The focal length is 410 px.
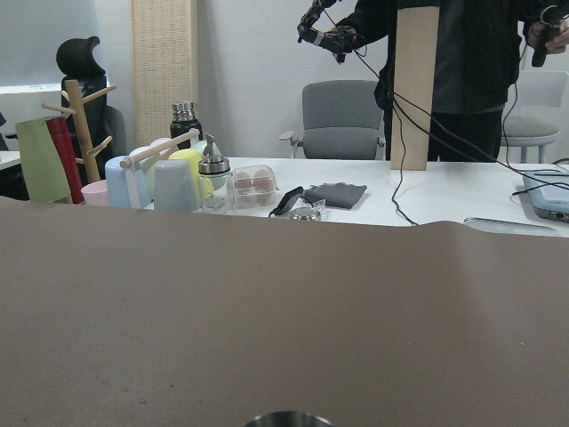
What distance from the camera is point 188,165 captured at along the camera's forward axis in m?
0.695

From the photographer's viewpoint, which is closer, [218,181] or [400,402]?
[400,402]

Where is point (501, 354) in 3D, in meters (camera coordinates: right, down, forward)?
(0.170, 0.108, 0.322)

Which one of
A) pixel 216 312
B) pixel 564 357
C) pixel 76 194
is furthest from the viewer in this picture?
pixel 76 194

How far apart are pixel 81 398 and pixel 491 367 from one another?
0.308m

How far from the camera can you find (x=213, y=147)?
68.5 cm

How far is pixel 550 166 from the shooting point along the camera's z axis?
3.409 ft

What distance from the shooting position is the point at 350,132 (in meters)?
2.186

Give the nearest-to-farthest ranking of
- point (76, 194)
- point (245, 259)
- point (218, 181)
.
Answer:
1. point (245, 259)
2. point (218, 181)
3. point (76, 194)

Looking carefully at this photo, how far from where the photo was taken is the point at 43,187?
76.6 centimetres

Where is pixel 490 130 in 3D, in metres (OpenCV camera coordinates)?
(0.645, -0.269, 1.298)

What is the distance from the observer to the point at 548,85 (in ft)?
5.633

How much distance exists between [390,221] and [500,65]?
2.377 ft

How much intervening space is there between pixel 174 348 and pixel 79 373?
7.5 centimetres

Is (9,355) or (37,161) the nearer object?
(9,355)

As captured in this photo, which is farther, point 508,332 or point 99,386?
point 508,332

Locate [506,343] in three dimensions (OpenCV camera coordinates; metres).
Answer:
(0.179, 0.103, 0.333)

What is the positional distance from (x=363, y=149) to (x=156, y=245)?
1.765 metres

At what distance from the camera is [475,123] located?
1283 mm

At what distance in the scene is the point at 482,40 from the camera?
3.835 ft

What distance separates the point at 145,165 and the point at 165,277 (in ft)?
1.105

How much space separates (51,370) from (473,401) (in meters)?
0.325

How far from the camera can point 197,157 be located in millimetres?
740
